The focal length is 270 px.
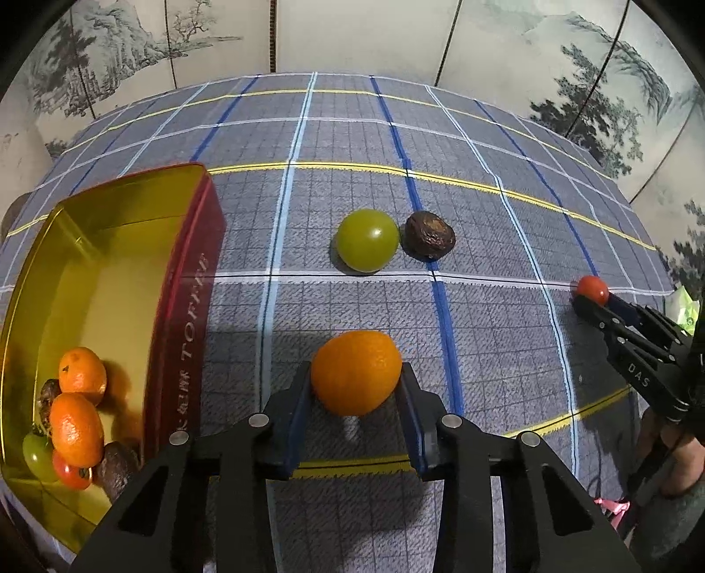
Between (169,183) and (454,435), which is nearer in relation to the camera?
(454,435)

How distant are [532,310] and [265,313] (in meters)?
0.183

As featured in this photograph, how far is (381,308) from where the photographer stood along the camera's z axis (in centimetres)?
15.5

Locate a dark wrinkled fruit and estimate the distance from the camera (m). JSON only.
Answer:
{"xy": [430, 240], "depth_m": 0.160}

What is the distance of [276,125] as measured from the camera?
0.806 feet

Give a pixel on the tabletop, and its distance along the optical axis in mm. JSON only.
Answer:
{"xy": [506, 247], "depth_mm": 196}

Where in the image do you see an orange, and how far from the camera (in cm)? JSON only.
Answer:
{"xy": [355, 372], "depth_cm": 9.8}

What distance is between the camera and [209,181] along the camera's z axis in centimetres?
13.4

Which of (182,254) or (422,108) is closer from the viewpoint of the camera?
(182,254)

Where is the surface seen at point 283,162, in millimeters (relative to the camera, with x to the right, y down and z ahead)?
(-61, -120, 212)

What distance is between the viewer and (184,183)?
145mm

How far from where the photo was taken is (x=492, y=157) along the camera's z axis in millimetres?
270

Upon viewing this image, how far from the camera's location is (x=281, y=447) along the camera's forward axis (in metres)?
0.067

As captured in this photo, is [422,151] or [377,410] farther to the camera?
[422,151]

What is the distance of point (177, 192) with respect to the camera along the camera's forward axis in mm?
150

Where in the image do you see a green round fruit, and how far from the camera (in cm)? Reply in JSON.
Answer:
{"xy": [368, 246], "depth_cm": 14.4}

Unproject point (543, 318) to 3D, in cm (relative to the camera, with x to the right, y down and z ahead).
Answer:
(14.3, 1.6, 16.7)

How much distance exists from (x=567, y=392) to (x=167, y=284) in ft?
0.822

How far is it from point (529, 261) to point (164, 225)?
29.7cm

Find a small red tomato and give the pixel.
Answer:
(71, 471)

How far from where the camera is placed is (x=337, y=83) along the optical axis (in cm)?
33.2

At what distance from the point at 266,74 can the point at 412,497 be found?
1.951 ft

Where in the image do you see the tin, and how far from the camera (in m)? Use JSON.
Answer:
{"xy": [185, 335], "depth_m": 0.110}
